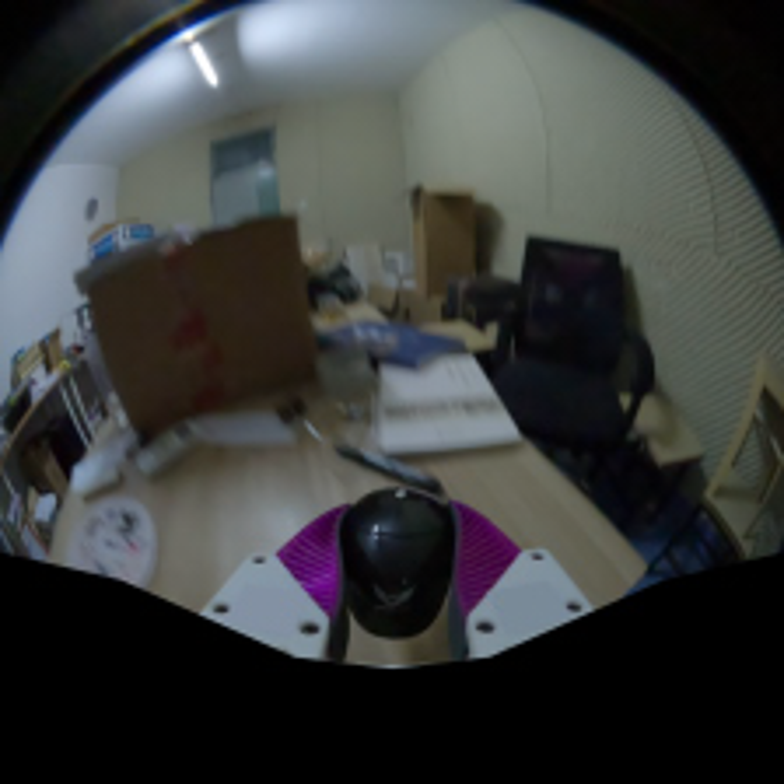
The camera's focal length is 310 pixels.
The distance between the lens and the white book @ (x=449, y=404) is 0.434 m.
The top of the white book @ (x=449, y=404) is 0.017 m above the work surface.
